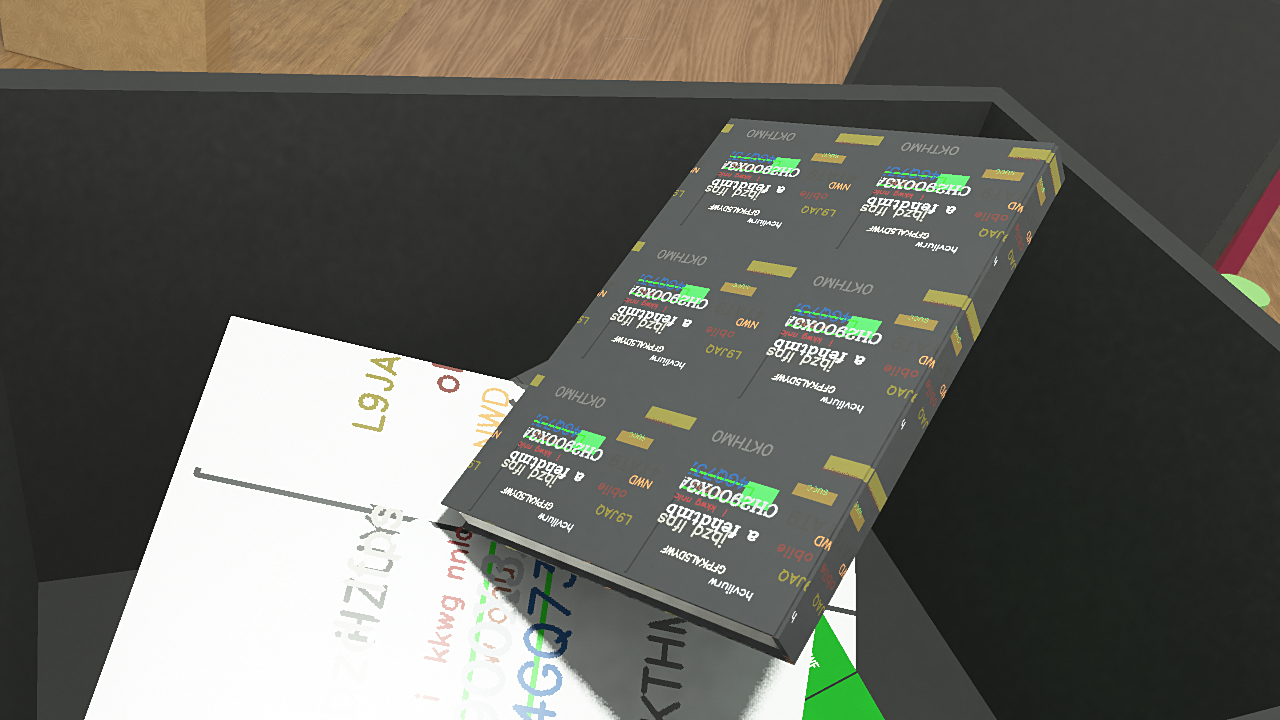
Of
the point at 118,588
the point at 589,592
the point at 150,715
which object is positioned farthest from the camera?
the point at 118,588

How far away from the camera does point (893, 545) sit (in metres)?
0.58

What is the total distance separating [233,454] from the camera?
35.5cm

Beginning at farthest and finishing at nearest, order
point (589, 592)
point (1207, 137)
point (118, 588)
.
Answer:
point (1207, 137)
point (118, 588)
point (589, 592)

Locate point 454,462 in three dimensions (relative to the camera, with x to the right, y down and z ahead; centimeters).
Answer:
(-5.8, 3.2, 37.4)

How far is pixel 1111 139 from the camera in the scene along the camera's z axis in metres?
0.84

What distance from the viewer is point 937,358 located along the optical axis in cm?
31.7

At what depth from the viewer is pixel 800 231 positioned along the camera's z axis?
371 mm

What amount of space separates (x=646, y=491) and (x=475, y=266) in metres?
0.16

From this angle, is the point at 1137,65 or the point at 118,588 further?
the point at 1137,65

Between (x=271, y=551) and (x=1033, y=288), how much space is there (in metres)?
0.31

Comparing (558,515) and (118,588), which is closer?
(558,515)

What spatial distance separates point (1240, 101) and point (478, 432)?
0.63m

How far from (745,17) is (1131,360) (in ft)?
2.49

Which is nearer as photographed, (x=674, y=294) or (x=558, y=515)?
(x=558, y=515)

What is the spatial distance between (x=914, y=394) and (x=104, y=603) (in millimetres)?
340

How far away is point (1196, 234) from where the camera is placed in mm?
811

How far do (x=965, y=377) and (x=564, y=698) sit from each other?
0.841 ft

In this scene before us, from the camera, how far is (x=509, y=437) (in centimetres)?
36.0

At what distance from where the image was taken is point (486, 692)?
13.32 inches

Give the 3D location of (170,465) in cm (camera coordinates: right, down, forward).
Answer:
(-18.2, 4.1, 46.2)

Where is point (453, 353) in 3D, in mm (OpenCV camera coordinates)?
(-74, -3, 475)

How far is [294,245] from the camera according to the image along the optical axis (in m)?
0.42
